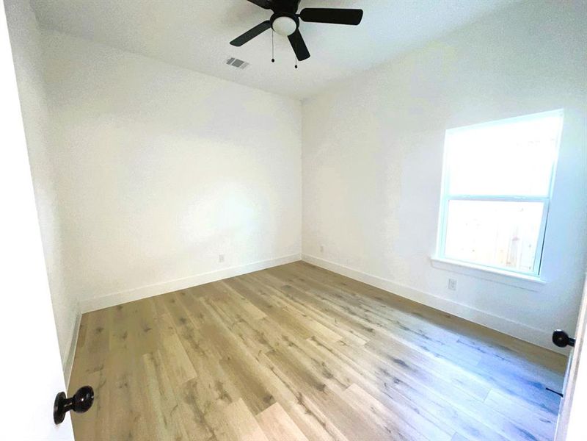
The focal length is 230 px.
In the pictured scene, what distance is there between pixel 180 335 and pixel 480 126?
138 inches

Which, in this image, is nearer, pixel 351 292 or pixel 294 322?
pixel 294 322

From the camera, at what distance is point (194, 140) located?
3.10m

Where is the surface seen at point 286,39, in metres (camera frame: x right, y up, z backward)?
(-0.07, 1.87, -2.34)

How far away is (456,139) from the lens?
2.41 m

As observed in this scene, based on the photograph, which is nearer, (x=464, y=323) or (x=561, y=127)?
(x=561, y=127)

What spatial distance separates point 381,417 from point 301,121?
4082 millimetres

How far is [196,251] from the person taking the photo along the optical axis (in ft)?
10.7

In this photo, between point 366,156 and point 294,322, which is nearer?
point 294,322

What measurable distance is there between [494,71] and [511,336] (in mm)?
2424

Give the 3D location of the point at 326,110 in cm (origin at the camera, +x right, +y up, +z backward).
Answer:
(53, 177, -366)

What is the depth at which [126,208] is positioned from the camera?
2.72 meters

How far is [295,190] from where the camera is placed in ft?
14.0

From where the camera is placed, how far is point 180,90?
115 inches

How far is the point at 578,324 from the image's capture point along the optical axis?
2.07 ft

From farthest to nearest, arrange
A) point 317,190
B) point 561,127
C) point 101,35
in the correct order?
point 317,190 → point 101,35 → point 561,127

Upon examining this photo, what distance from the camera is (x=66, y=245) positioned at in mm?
2389

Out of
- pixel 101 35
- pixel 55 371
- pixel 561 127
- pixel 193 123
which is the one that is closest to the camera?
pixel 55 371

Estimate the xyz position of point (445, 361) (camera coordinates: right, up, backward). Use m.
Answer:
(1.21, -1.13, -1.82)

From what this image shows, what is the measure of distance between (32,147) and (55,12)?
4.73 feet

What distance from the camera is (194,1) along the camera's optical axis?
1899mm

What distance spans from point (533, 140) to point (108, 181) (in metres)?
4.27

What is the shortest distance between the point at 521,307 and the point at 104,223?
432 centimetres
